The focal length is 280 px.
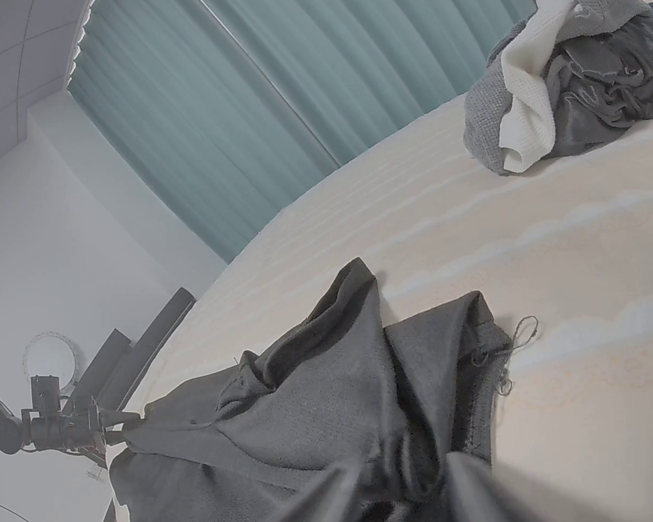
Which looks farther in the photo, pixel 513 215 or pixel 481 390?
pixel 513 215

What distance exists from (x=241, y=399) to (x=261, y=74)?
1824 millimetres

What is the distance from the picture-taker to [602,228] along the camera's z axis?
0.10 m

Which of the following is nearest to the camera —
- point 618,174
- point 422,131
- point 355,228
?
point 618,174

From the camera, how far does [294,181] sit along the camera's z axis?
6.317ft

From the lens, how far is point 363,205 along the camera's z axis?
0.44 meters

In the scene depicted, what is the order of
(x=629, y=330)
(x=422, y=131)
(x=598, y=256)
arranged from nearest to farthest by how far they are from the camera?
(x=629, y=330), (x=598, y=256), (x=422, y=131)

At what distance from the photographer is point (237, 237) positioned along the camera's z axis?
250.9 cm

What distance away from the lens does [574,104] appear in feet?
0.48

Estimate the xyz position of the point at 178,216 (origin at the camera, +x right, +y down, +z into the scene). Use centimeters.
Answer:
(-139.8, -44.6, 261.6)

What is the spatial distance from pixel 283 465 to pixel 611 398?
161mm

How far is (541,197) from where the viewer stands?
153 mm

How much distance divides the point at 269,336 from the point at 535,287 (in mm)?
259

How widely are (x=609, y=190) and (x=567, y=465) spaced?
0.521ft

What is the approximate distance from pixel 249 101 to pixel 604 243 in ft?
6.43

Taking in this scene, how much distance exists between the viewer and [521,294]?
0.11m

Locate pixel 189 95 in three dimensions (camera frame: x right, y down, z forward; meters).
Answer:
(-0.965, -1.129, 1.787)

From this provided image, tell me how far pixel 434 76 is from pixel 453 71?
9.4cm

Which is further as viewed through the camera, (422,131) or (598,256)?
(422,131)

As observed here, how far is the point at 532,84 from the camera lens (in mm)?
163

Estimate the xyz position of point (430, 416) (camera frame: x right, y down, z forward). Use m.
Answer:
(0.041, 0.064, 0.097)

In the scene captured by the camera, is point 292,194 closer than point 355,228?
No

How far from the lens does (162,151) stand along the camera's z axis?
218.1 centimetres
